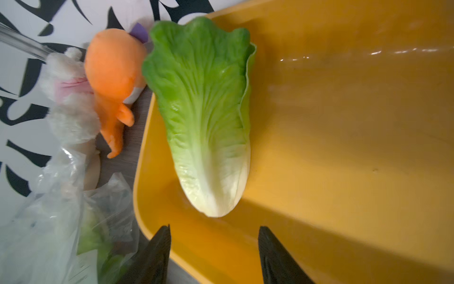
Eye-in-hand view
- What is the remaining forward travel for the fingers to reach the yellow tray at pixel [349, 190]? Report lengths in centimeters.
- about 5.1 cm
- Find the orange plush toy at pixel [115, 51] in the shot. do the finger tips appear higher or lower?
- lower
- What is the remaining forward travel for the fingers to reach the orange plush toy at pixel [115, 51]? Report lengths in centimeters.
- about 22.0 cm
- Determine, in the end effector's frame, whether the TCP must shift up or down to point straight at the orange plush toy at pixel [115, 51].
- up
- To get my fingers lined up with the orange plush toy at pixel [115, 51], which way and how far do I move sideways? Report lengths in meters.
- 0.164 m to the left
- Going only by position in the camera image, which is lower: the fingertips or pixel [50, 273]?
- pixel [50, 273]
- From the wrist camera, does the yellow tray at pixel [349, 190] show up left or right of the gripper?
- right
